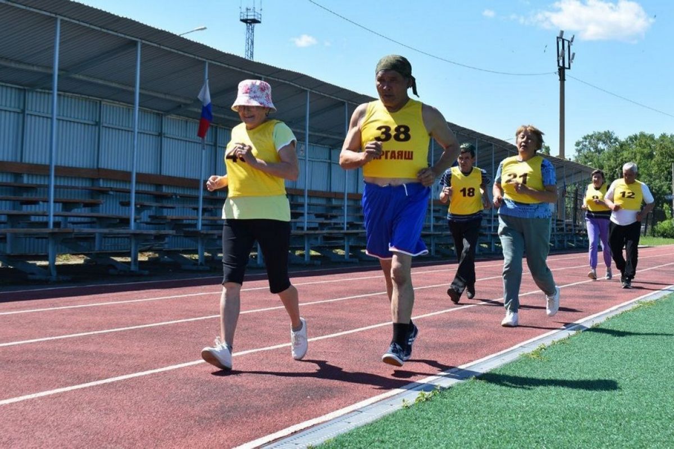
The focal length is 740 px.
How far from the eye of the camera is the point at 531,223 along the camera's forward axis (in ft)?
25.1

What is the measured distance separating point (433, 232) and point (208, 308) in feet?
50.2

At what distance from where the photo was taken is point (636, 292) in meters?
12.1

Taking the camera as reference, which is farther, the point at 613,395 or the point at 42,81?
the point at 42,81

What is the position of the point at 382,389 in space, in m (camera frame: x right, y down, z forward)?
(0.30, 1.08, 4.84)

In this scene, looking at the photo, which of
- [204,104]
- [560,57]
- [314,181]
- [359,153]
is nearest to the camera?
[359,153]

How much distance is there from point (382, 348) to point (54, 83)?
862 cm

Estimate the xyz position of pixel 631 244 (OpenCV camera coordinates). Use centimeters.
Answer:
(500, 35, 1248)

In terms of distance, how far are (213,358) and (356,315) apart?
3.61 meters

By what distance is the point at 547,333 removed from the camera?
23.9 feet

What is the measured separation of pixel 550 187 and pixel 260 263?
10.4m

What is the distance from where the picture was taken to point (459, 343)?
22.3ft

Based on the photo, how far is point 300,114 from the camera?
2128 cm

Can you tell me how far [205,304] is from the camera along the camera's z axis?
9.44 meters

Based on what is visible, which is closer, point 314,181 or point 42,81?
point 42,81

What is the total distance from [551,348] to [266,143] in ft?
9.97

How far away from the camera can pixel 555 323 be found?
26.6 ft

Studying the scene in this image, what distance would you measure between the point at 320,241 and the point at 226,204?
50.5 ft

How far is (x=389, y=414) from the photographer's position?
4.09 meters

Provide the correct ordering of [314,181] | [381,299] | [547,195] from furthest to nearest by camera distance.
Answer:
[314,181]
[381,299]
[547,195]

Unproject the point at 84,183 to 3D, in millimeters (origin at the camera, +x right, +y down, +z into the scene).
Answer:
(-6050, -976, 17641)

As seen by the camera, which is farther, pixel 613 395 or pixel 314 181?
pixel 314 181

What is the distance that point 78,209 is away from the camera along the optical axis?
17.9 m
